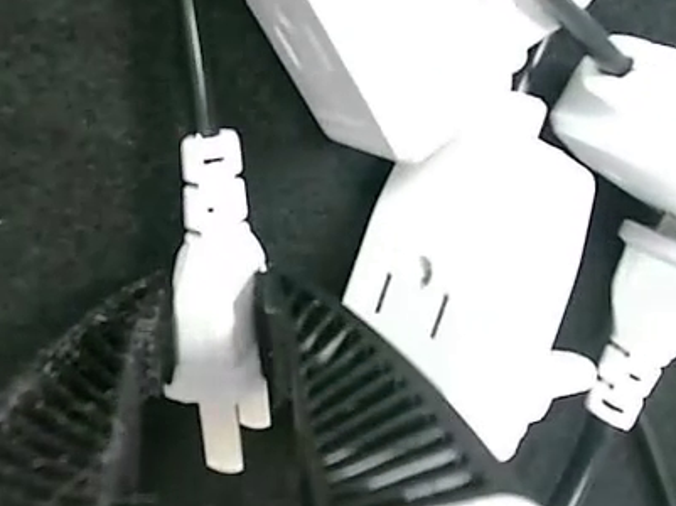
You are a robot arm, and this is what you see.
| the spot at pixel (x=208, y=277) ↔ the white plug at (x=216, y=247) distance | 5 millimeters. |
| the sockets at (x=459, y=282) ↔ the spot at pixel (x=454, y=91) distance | 28 millimeters. |
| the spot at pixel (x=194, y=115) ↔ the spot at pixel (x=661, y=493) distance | 145 millimeters. |
